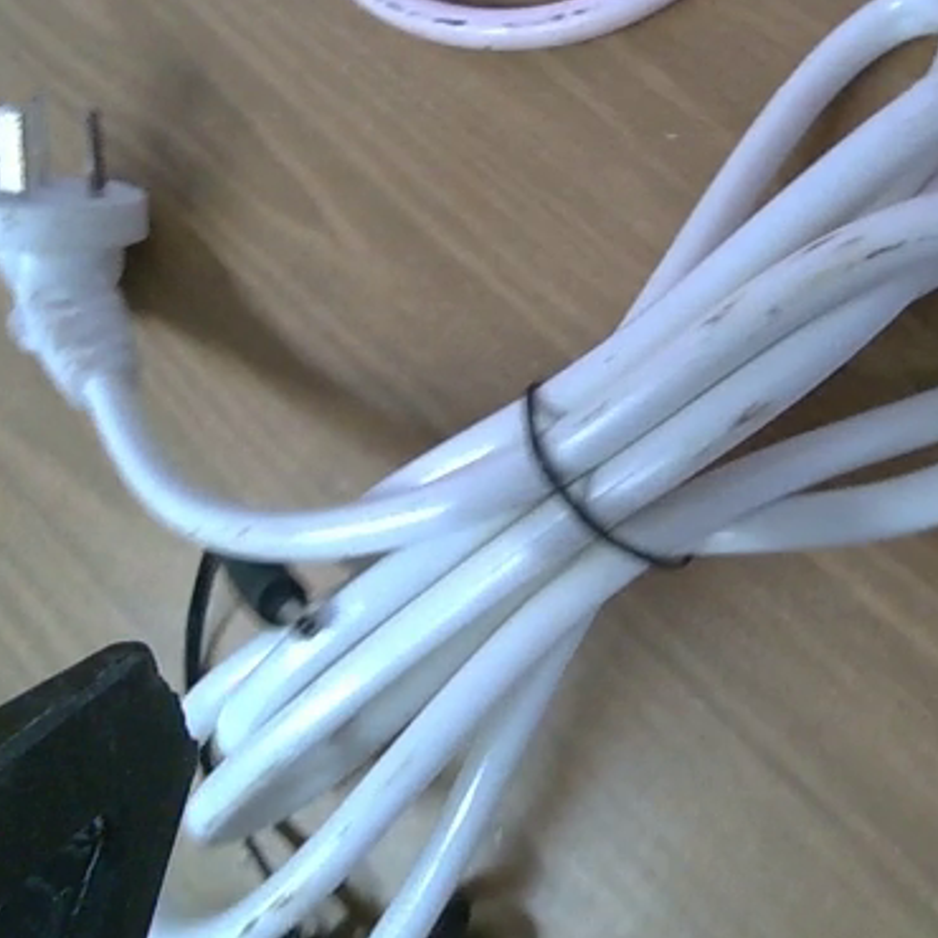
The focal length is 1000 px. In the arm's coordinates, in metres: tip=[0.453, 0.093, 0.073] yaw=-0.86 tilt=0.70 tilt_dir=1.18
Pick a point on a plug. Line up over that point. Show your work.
Plug: at (51, 234)
Going straight down, the gripper lands at: (763, 624)
Offset right in the picture ~ -0.123 m
Offset up in the picture ~ 0.067 m
Picture right, in the arm's axes = (cos(yaw), sin(yaw)) = (cos(-0.86), sin(-0.86)) = (0.652, -0.758)
Picture up, in the arm's axes = (-sin(yaw), cos(yaw)) = (0.758, 0.652)
Move = offset right * picture right + offset up * picture up = -0.123 * (0.652, -0.758) + 0.067 * (0.758, 0.652) = (-0.029, 0.137) m
Goal = tip + move = (0.453, 0.093) + (-0.029, 0.137) = (0.424, 0.230) m
Length of the move = sqrt((-0.029)**2 + 0.137**2) = 0.140 m
Lined up before moving (within 0.02 m)? 0.140 >= 0.02, so no
